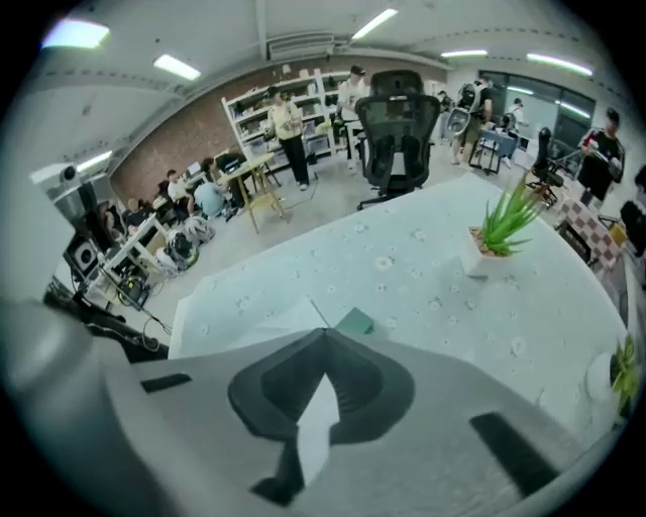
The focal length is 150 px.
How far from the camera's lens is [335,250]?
232 millimetres

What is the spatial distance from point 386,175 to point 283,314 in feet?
3.821

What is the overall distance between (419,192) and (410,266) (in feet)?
0.685

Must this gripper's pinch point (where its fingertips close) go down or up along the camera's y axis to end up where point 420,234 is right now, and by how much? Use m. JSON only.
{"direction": "up", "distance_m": 0.083}

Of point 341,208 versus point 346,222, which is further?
point 341,208

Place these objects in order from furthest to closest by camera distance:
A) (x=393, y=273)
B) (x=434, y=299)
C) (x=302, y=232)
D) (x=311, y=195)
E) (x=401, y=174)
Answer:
(x=311, y=195)
(x=302, y=232)
(x=401, y=174)
(x=393, y=273)
(x=434, y=299)

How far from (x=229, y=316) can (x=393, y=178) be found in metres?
1.237

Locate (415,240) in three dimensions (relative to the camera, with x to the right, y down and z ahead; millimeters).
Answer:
(136, -19, 208)

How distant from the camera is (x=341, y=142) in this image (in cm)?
330.6

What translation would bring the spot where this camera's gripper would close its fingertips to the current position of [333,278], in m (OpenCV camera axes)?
(0.019, -0.021, 0.093)

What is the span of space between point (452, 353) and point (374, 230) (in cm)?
19.7

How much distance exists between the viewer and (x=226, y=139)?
2941 mm

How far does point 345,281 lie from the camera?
0.192 m

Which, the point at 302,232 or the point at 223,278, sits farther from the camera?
the point at 302,232

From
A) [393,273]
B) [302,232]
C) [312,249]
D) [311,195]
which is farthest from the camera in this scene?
[311,195]

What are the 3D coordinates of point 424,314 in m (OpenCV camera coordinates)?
(0.108, 0.066, 0.141)

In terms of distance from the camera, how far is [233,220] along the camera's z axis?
7.111ft

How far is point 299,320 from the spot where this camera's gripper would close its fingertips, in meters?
0.072

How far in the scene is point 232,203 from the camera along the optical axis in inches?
94.21

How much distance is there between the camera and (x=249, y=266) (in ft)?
0.832

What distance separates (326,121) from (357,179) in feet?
6.602

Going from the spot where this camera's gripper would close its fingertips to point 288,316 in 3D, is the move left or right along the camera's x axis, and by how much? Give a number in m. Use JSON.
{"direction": "left", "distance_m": 0.038}

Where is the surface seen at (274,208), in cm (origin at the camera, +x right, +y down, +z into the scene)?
(-72.7, -64.8, 206.1)

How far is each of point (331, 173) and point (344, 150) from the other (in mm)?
1566

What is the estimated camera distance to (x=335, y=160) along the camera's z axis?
312.0 cm

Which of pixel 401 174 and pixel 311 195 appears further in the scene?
pixel 311 195

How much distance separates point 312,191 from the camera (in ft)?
7.203
